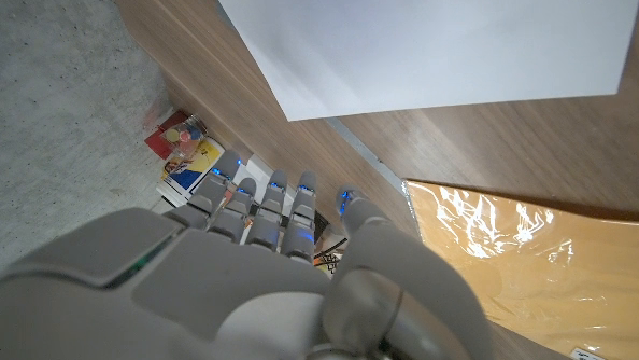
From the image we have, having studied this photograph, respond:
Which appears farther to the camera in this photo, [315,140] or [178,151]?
[178,151]

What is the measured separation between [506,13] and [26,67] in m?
0.580

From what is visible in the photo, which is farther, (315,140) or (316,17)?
(315,140)

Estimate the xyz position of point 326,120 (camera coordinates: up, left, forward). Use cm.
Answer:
(6.4, -0.7, 28.0)

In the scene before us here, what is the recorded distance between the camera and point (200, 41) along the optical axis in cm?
31.3

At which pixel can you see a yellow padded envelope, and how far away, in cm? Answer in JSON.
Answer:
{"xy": [514, 268], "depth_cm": 26.6}

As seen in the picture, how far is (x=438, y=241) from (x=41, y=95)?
0.656 meters

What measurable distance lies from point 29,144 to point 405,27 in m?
0.642

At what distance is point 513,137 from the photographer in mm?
179

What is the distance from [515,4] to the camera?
131 millimetres

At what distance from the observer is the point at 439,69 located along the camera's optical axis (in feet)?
0.569

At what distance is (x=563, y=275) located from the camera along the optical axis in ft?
0.767

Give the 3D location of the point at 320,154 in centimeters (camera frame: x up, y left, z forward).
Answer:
(3.3, 0.1, 34.2)

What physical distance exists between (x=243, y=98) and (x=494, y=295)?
1.415 ft

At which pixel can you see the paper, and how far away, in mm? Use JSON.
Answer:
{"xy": [428, 41], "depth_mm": 165}

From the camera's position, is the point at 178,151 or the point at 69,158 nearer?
the point at 69,158

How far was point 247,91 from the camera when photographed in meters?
0.332

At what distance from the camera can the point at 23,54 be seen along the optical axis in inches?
12.71

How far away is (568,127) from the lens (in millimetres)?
157
